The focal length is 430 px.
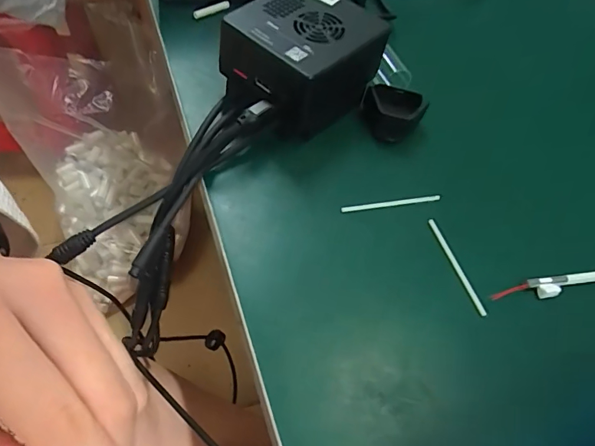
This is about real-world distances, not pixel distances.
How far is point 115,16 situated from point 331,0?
1.273 metres

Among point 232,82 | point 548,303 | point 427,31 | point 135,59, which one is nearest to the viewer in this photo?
point 548,303

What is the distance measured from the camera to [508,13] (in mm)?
454

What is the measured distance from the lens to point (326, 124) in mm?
291

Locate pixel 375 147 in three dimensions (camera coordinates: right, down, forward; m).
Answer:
(0.047, -0.047, 0.292)

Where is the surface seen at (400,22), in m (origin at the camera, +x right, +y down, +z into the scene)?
(0.093, -0.188, 0.447)

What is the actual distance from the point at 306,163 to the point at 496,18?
296 millimetres

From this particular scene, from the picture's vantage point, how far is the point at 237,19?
265mm

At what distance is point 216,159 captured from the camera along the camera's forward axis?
0.828ft

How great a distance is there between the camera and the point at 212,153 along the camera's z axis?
0.251 m

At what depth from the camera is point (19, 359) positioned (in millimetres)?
101

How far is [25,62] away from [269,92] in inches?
20.30

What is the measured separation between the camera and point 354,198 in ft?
0.843

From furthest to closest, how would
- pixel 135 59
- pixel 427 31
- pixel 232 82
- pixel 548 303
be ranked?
pixel 135 59
pixel 427 31
pixel 232 82
pixel 548 303

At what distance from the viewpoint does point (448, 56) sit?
48.9 centimetres

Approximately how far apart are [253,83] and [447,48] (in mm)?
288

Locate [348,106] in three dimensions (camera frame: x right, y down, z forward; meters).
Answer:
(0.032, -0.076, 0.305)

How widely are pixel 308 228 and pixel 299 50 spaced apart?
101 mm

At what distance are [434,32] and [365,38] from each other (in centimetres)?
23.6

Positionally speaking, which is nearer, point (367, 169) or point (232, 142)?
point (232, 142)

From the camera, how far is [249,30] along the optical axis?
0.259 metres

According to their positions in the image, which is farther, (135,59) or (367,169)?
(135,59)

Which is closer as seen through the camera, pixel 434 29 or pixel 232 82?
pixel 232 82
